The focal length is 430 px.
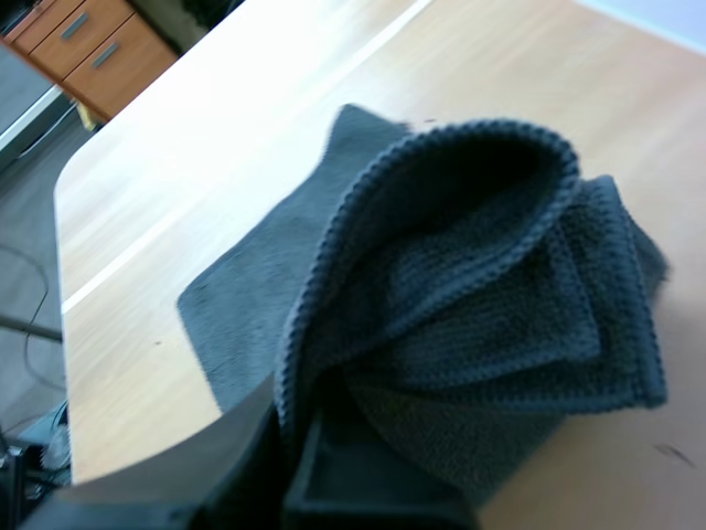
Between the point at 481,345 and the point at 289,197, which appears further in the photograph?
the point at 289,197

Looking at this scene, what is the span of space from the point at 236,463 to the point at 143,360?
0.28 meters

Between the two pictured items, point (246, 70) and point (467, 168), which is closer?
point (467, 168)

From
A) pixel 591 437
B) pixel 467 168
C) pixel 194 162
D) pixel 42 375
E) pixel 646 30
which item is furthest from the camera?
pixel 42 375

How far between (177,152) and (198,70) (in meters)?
0.12

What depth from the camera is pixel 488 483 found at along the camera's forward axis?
0.527 ft

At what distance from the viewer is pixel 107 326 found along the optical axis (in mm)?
338

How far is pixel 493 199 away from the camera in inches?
3.76

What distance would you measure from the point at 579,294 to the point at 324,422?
64 mm

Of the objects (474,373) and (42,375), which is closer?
(474,373)

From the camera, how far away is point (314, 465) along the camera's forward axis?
0.205 feet

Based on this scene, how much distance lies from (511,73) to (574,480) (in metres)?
0.23

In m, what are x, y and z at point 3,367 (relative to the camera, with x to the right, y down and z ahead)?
(-1.346, 0.374, 1.610)

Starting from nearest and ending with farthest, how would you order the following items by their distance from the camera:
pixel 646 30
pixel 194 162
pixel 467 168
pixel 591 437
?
pixel 467 168 < pixel 591 437 < pixel 646 30 < pixel 194 162

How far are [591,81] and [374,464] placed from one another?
0.830ft

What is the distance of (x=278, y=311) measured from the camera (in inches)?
9.58

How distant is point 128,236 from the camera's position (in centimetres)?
37.7

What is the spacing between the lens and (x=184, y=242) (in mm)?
338

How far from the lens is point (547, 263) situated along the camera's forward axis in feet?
0.32

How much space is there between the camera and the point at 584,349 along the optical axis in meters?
0.10

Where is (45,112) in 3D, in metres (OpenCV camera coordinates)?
(-1.657, -0.833, 2.247)

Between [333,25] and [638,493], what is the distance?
1.267 feet

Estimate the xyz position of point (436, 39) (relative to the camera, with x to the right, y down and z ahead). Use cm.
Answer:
(5.7, -16.6, 30.6)
